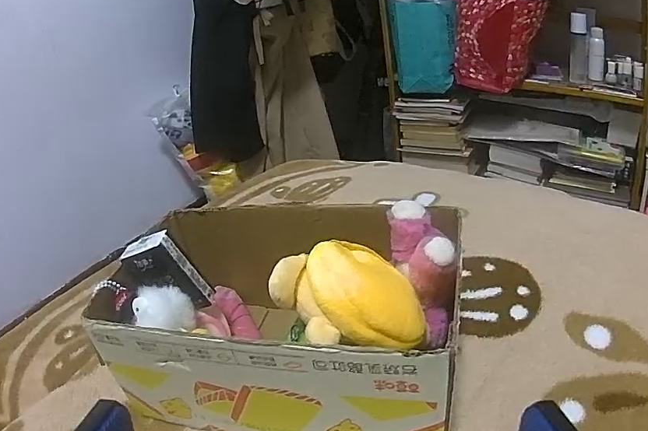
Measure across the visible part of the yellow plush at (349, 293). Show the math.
Physical size ≈ 9.0 cm
Edges: (269, 289), (418, 298)
Size in pixels = √((418 - 269)² + (298 - 289)²) = 149 px
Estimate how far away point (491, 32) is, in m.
0.950
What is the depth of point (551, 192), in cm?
58.0
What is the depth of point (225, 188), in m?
1.357
